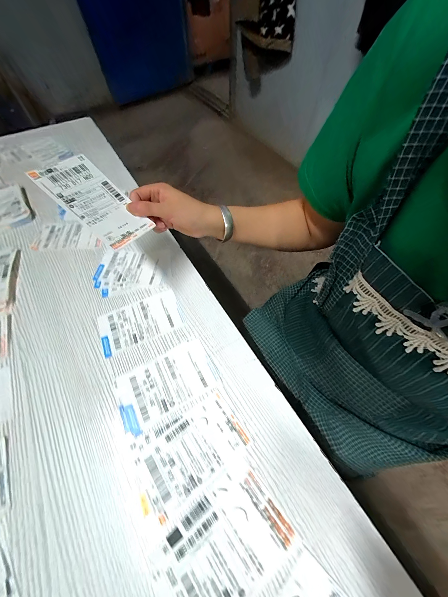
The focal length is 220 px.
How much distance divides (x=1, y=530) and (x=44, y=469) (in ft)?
0.19

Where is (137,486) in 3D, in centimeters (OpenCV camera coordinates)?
(-10.0, 21.8, 25.7)

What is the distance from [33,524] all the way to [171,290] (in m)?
0.32

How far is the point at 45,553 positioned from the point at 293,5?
221.2cm

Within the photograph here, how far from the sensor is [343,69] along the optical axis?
120.8 cm

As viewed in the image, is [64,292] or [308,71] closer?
[64,292]

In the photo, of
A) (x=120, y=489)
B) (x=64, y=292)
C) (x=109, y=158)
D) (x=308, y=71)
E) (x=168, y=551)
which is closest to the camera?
(x=168, y=551)

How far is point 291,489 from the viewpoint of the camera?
0.843ft

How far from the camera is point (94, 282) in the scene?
0.39m

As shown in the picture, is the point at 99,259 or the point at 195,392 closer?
the point at 195,392

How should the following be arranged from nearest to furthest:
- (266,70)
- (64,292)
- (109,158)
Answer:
(64,292) → (109,158) → (266,70)

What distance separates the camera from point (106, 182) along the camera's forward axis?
298 millimetres

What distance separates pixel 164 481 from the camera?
259 mm

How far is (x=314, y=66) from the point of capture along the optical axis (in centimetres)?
120.5

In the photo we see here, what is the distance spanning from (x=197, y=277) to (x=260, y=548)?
35.8cm

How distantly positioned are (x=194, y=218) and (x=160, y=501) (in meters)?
0.35

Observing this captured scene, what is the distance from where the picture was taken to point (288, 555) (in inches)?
9.05

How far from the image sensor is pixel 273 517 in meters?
0.24

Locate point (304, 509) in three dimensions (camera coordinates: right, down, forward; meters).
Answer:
(0.091, 0.238, 0.249)

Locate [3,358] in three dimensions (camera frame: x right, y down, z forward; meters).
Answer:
(-0.325, 0.088, 0.327)

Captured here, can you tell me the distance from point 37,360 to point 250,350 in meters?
0.32

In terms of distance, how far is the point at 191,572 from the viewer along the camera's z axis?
0.22 meters

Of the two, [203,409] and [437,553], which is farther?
[437,553]
